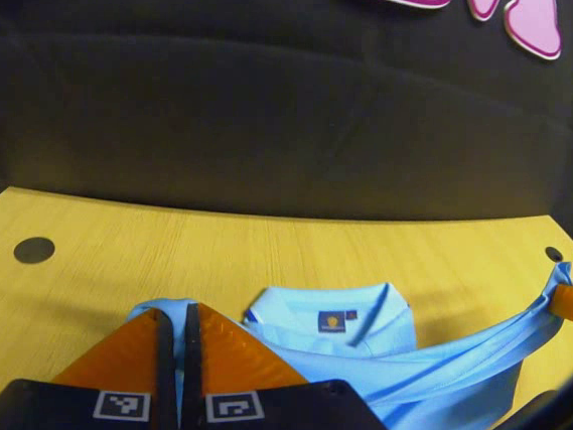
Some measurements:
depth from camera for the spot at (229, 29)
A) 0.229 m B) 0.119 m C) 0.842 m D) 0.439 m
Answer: A) 0.229 m
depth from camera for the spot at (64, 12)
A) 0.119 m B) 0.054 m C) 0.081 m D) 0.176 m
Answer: D) 0.176 m
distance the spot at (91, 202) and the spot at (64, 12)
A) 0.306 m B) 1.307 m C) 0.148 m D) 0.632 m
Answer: A) 0.306 m
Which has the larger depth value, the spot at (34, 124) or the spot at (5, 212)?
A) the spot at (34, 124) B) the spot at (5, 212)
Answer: B) the spot at (5, 212)
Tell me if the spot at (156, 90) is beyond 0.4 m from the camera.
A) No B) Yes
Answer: A) No
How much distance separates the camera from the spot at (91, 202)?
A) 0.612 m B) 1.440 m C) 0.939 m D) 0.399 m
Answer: D) 0.399 m
